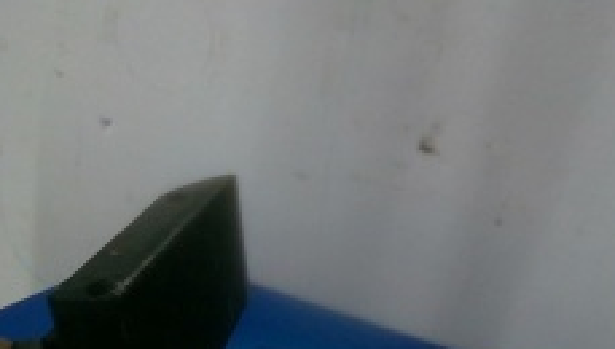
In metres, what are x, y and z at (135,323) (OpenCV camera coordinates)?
(-0.021, 0.018, 0.075)

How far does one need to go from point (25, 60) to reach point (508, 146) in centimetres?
23.3

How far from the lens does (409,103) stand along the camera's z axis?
235mm

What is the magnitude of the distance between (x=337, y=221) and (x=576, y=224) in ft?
0.332

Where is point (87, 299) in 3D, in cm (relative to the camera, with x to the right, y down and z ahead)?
(-2.5, 1.5, 7.2)

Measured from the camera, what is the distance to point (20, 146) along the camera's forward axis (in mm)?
321

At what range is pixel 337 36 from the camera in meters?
0.241

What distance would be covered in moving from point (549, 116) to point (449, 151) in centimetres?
4.1

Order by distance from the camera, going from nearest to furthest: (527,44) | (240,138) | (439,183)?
(527,44)
(439,183)
(240,138)

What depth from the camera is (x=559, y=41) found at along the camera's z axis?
207 millimetres

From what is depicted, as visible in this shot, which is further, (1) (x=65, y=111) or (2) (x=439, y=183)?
(1) (x=65, y=111)

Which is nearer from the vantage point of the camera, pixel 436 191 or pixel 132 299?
pixel 132 299

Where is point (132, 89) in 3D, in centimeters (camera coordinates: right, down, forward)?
(-7.8, -3.9, 28.6)

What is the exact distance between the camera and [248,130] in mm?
267

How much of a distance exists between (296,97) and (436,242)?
0.086 metres

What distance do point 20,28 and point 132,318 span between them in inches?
10.63

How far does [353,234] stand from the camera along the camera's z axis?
256 mm

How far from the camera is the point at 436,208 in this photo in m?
0.239

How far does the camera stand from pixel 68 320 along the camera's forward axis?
0.241 feet

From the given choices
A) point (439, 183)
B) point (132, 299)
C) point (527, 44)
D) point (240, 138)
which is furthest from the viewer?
point (240, 138)

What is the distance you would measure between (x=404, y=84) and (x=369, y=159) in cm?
3.5

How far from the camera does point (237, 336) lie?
0.768 feet

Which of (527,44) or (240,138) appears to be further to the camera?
(240,138)
